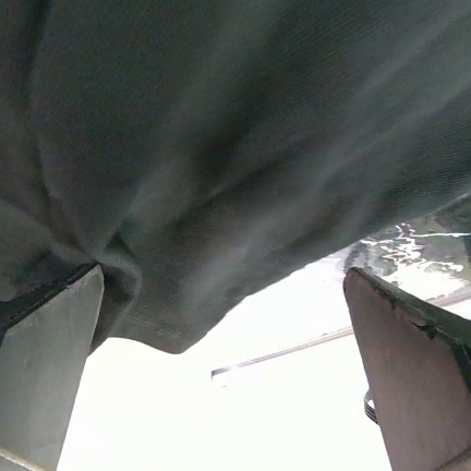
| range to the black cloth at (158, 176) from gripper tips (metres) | 0.048 |
